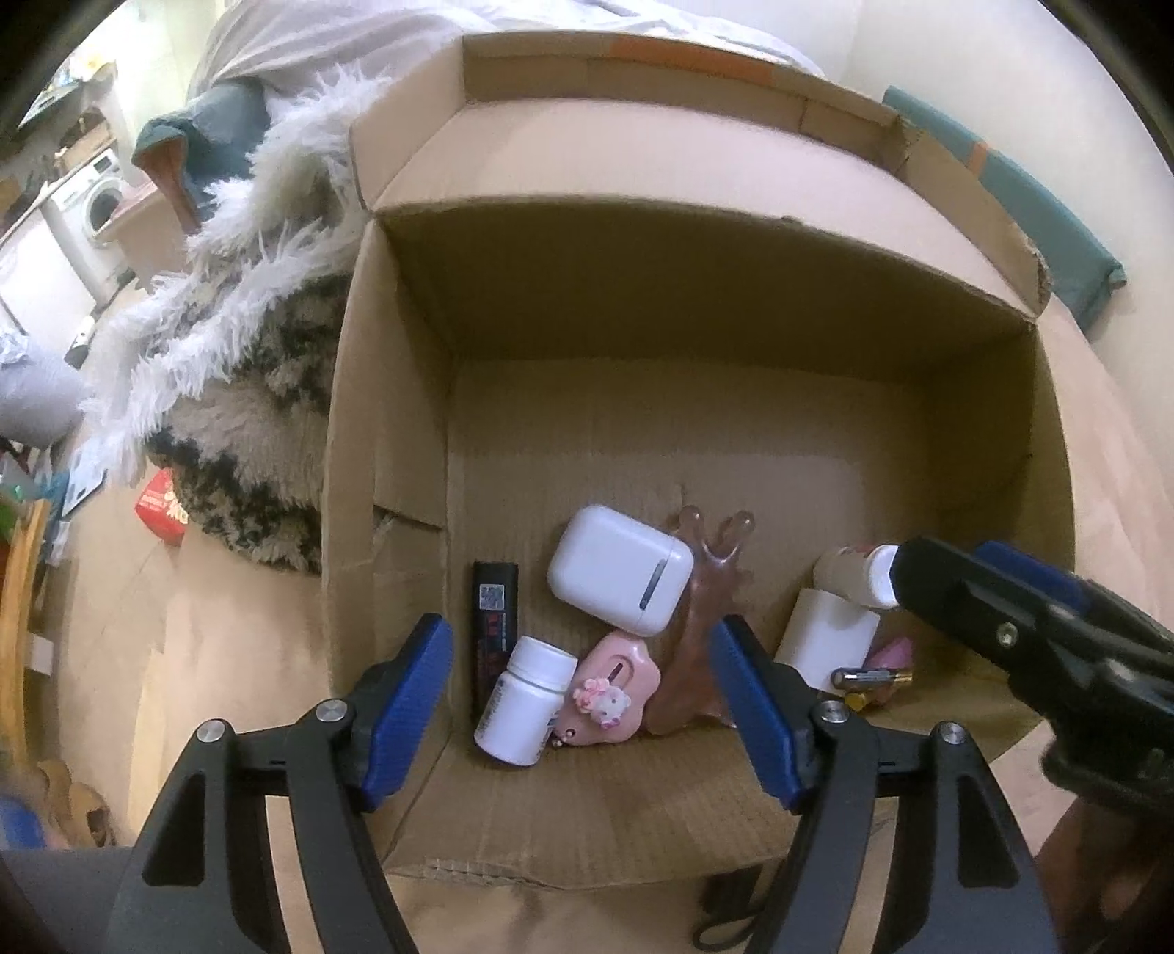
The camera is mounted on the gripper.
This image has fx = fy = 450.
The gripper's maximum opening is 1in. Is the white charger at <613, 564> narrow enough to go between the fingers?
No
Given the location of the cardboard box at <650, 276>, what camera-frame translation (left/right, up/down, forward/back) would bring the white charger at <613, 564> to it? In inches, please.
Right 0.4in, up 4.0in and back 1.4in
